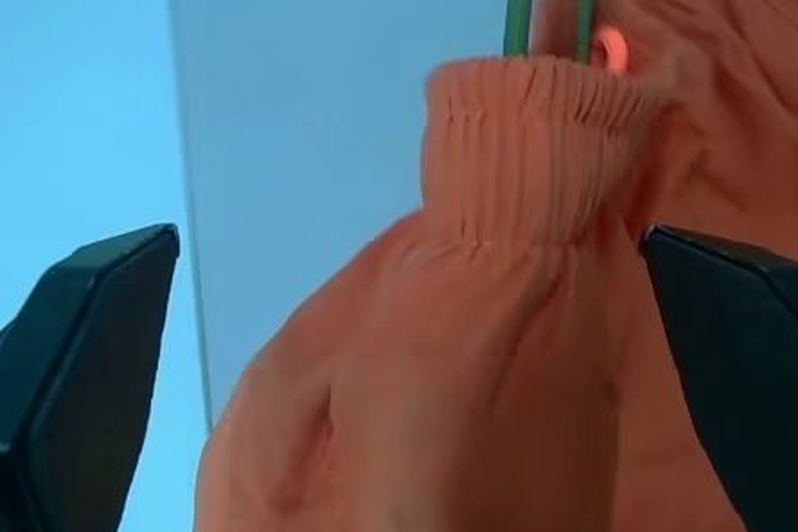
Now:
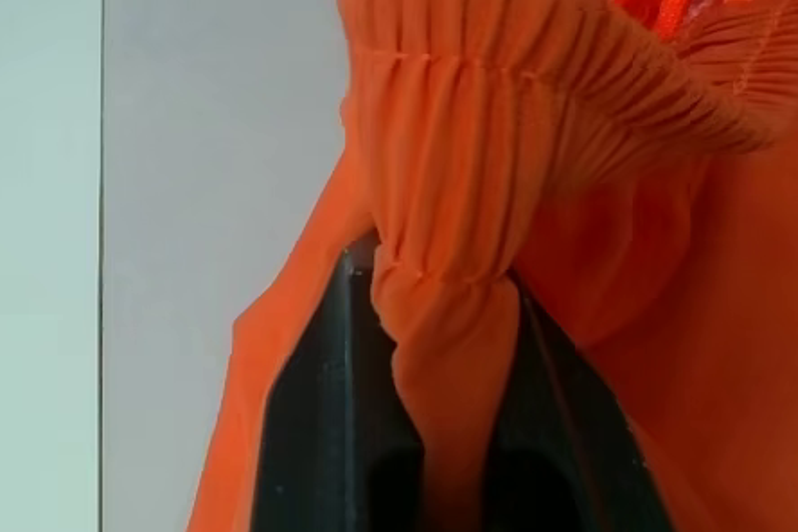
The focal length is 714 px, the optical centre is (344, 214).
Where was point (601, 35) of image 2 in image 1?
on the gripper
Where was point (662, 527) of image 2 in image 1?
on the gripper
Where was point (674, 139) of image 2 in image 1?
on the gripper
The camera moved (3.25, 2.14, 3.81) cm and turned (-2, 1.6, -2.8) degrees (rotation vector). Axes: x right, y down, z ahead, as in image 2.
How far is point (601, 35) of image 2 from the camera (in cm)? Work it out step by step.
In image 1: it moves with the camera, so can't triangulate
Depth by eye ≈ 5.7 cm
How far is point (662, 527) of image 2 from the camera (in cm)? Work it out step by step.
In image 1: it moves with the camera, so can't triangulate
Depth by eye ≈ 5.8 cm
